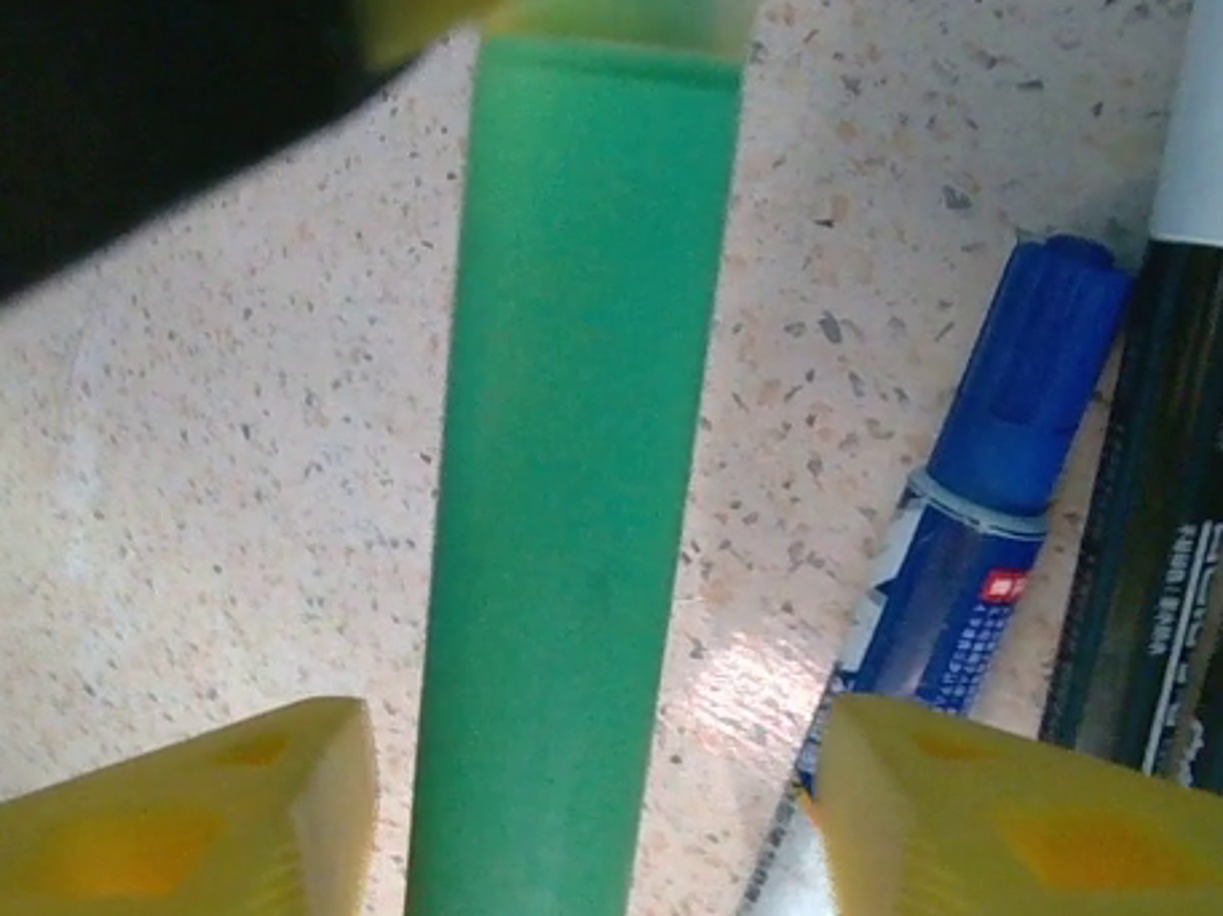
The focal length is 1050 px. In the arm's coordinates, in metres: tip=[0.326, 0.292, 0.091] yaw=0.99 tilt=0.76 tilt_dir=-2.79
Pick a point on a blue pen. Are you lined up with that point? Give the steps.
Blue pen: at (964, 483)
Spot straight below the gripper: (594, 748)
Gap right in the picture ≈ 0.013 m
Gap up in the picture ≈ 0.017 m
Picture right, in the arm's axes = (cos(yaw), sin(yaw)) = (cos(0.99), sin(0.99)) = (0.549, 0.836)
Picture up, in the arm's axes = (-sin(yaw), cos(yaw)) = (-0.836, 0.549)
Move = gap right * picture right + gap up * picture up = 0.013 * (0.549, 0.836) + 0.017 * (-0.836, 0.549) = (-0.007, 0.020) m
Target = tip + move = (0.326, 0.292) + (-0.007, 0.020) = (0.319, 0.312) m
Length of the move = sqrt((-0.007)^2 + 0.020^2) = 0.021 m
Lined up (within 0.02 m)? 0.021 >= 0.02, so no
